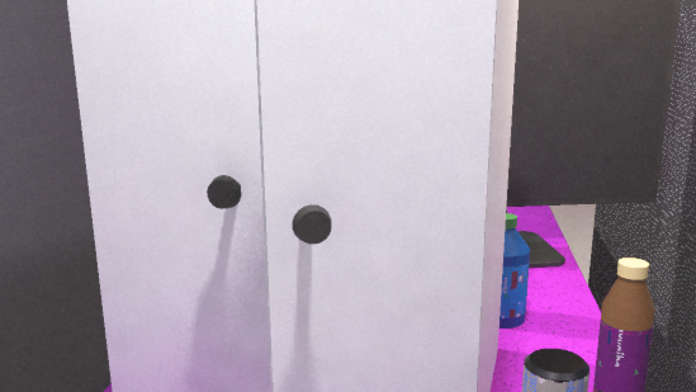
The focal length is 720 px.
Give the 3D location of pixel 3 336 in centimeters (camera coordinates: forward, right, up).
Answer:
(100.7, -47.6, -19.5)

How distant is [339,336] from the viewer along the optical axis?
0.55 m

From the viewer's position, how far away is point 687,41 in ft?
4.20

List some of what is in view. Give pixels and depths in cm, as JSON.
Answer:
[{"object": "bottle", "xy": [624, 340], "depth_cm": 73.2}]

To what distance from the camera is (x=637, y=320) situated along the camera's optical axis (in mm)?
724

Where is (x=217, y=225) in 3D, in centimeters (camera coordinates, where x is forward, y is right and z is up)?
(62.2, -11.1, -2.5)

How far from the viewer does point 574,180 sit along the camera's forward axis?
4.042 ft

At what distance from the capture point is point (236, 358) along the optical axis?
0.65 m

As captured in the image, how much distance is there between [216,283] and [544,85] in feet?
2.45

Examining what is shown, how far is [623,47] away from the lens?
1.18 metres

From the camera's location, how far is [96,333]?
1.28 m

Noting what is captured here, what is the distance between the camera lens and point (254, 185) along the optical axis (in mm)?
603
